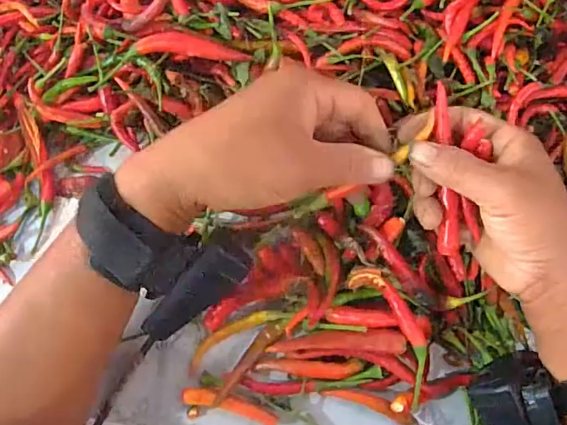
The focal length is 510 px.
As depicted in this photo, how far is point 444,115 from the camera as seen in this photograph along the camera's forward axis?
0.260 meters

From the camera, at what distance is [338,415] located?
0.940 ft

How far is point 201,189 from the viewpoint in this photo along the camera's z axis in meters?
0.237

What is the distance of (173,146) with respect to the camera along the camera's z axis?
235 millimetres

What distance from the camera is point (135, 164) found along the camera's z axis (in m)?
0.235

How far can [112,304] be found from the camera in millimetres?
266

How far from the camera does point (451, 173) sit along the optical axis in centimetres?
24.5

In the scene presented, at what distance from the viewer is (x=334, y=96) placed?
25.6 centimetres

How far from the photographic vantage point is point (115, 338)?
0.274 metres
